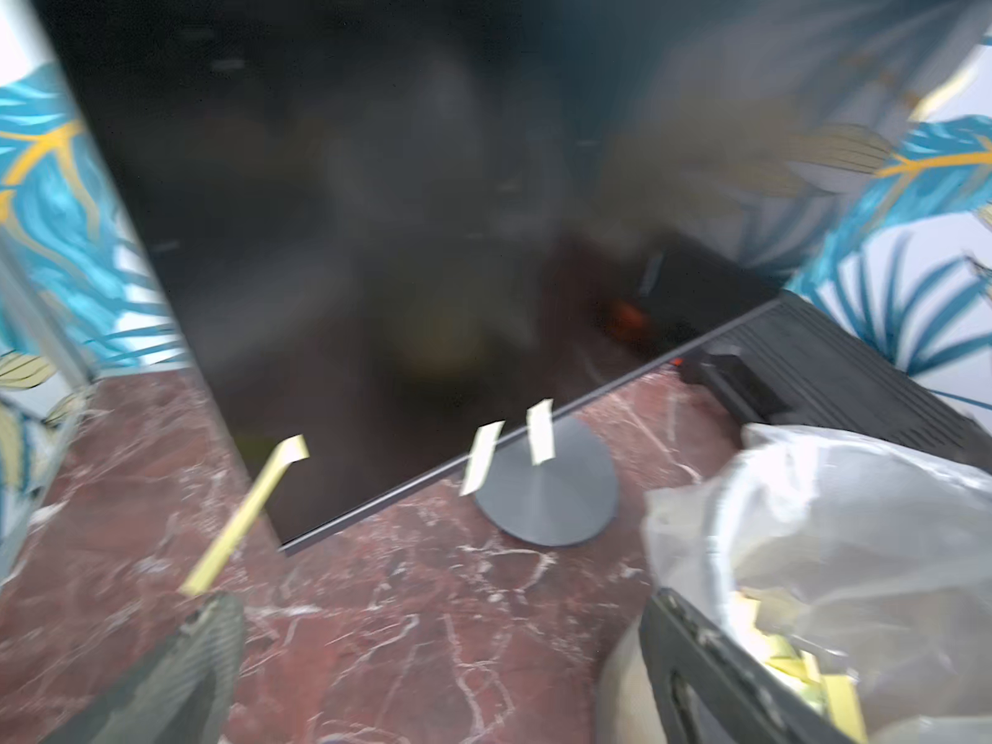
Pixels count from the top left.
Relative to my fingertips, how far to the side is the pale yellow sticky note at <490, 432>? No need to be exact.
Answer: Right by 4 centimetres
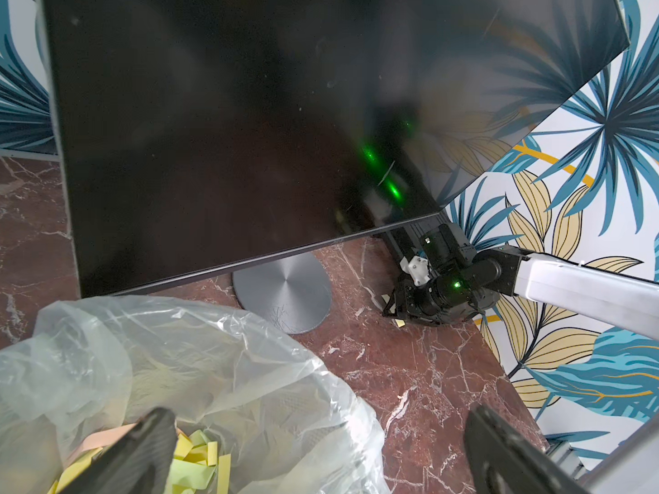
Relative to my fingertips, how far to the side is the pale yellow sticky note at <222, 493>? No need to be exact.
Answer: Left by 9 centimetres
